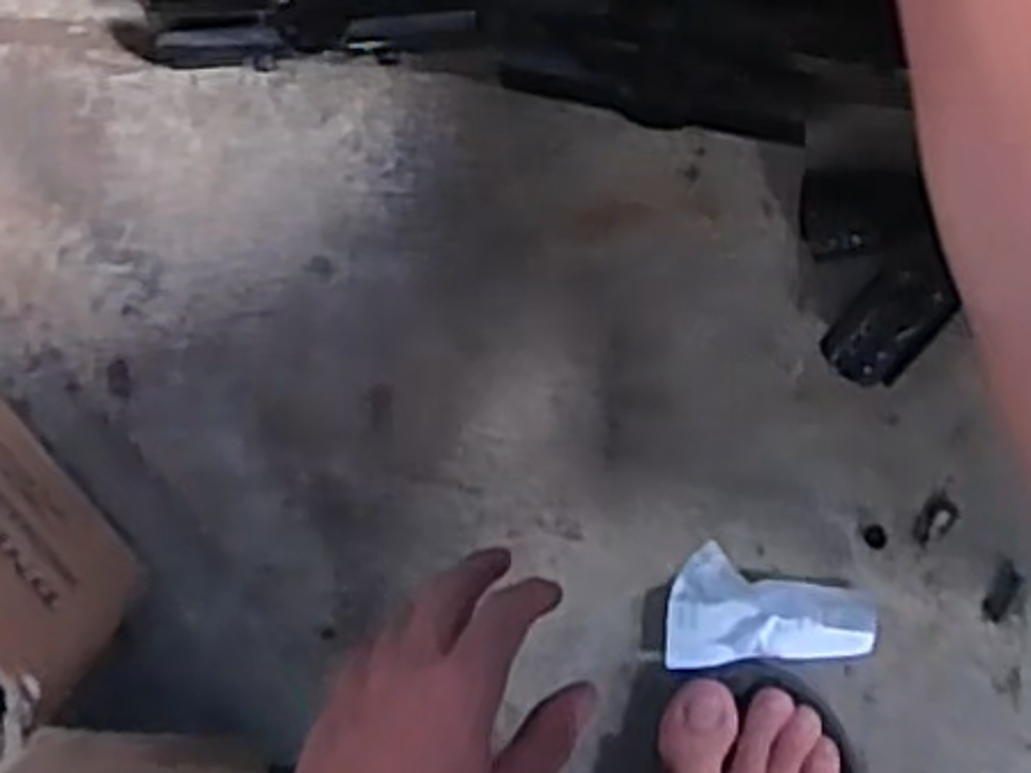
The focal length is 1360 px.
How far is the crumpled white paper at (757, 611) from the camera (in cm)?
60.6
